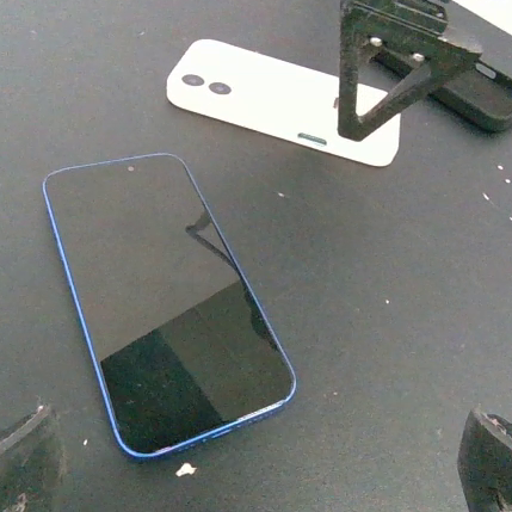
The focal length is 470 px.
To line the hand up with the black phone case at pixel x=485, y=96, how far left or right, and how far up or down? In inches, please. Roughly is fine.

right 7, up 2

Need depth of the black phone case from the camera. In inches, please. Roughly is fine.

15

